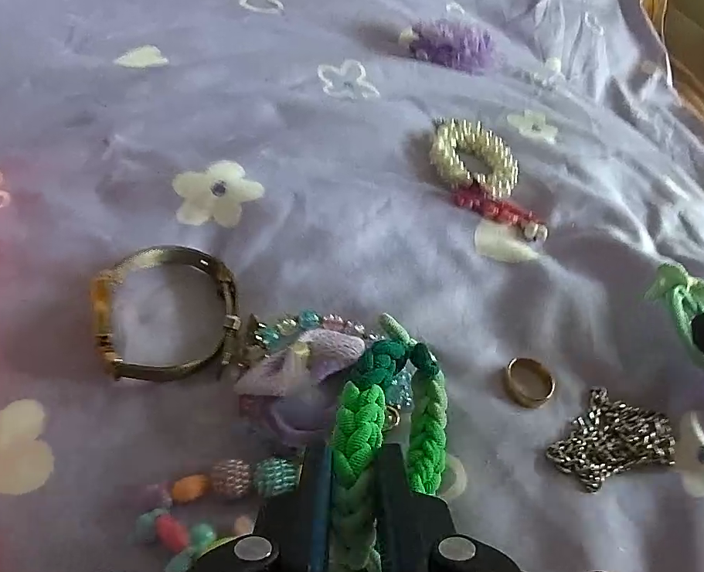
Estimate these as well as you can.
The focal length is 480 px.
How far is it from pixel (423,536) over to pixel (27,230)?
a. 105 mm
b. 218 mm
b
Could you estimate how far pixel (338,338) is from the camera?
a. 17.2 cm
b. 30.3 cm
a
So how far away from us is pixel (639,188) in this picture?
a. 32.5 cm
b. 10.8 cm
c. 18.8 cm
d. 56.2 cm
a
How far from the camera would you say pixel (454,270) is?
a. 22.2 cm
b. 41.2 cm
a
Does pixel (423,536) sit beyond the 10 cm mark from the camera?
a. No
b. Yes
a
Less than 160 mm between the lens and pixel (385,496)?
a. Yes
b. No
a
